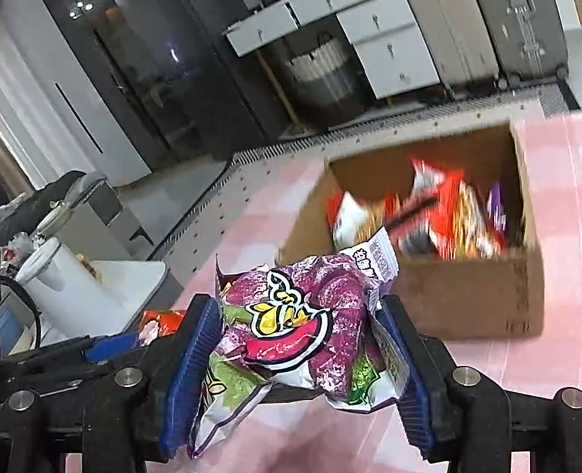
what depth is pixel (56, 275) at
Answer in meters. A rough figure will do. Around 0.74 m.
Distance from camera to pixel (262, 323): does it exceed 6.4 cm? Yep.
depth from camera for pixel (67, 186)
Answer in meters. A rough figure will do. About 2.05 m.
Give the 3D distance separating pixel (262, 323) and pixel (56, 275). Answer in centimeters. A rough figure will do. About 81 cm.
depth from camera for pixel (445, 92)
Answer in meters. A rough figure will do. Approximately 2.07 m.
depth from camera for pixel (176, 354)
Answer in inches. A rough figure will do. Approximately 3 in.
